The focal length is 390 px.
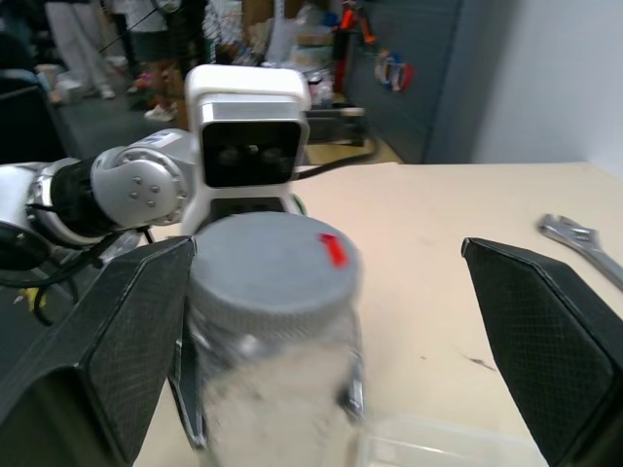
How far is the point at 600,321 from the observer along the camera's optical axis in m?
0.062

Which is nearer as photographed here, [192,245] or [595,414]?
[595,414]

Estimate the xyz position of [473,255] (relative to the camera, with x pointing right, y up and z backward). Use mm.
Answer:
(42, -6, -99)

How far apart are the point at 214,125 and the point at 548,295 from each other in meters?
0.123

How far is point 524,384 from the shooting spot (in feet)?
0.247

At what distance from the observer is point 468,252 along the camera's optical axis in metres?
0.101

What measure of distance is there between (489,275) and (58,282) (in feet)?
1.041

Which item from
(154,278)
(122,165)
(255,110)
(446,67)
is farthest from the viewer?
(446,67)

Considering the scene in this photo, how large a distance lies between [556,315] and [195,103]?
0.141 m

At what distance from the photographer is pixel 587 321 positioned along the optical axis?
6.1 centimetres

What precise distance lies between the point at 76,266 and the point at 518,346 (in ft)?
0.979

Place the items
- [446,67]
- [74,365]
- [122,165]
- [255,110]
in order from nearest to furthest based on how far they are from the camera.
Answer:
1. [74,365]
2. [255,110]
3. [122,165]
4. [446,67]

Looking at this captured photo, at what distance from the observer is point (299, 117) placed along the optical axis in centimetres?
15.9

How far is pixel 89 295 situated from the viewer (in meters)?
0.067

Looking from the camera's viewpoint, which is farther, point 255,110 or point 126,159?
point 126,159

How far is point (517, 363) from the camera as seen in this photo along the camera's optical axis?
0.078 metres

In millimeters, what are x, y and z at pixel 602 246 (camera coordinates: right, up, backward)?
(361, -21, -472)

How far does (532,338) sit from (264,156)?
0.408ft

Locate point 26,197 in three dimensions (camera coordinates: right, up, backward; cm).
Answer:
(-19.2, 2.2, -26.4)

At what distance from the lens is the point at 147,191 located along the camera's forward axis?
0.791 feet

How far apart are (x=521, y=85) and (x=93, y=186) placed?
95.6 centimetres

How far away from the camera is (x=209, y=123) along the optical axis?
147mm

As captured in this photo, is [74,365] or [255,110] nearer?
[74,365]
